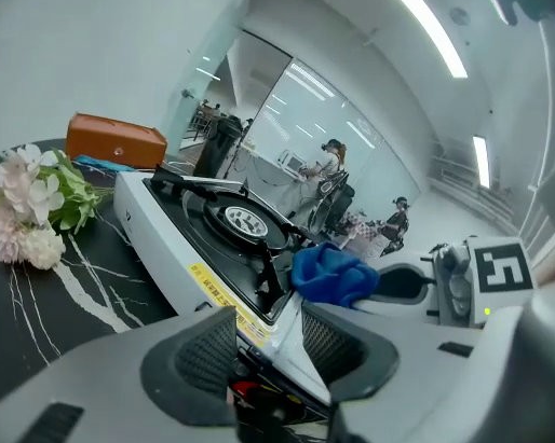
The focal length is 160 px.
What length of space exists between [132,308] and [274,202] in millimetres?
2629

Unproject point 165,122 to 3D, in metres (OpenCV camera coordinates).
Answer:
(-1.275, -1.165, 1.469)

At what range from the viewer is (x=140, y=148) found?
0.30 metres

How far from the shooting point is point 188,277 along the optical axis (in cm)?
11.0

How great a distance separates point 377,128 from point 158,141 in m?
3.39

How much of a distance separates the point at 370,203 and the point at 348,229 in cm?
87.2

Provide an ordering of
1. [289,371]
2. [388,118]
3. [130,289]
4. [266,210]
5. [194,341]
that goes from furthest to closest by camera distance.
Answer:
[388,118] > [266,210] > [130,289] > [289,371] > [194,341]

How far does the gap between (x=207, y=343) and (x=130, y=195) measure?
0.553 feet

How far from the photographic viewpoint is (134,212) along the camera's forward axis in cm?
13.5

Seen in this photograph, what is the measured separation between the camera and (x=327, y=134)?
8.355ft

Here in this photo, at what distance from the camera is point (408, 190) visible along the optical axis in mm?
3200

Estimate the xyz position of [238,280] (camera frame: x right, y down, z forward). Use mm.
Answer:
(-33, 51, 132)

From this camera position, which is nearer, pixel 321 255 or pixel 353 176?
pixel 321 255

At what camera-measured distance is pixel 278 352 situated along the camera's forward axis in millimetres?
96

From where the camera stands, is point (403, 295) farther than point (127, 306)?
Yes

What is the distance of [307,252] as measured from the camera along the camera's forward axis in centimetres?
19.3

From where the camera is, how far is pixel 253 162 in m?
2.23

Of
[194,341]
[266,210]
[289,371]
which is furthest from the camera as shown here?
[266,210]

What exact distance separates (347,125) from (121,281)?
3.24 meters

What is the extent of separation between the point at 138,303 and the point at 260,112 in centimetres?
281.2

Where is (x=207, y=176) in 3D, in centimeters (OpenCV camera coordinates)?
(-20.8, -13.7, 45.3)

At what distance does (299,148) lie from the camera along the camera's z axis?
2613mm

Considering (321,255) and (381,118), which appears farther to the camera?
(381,118)
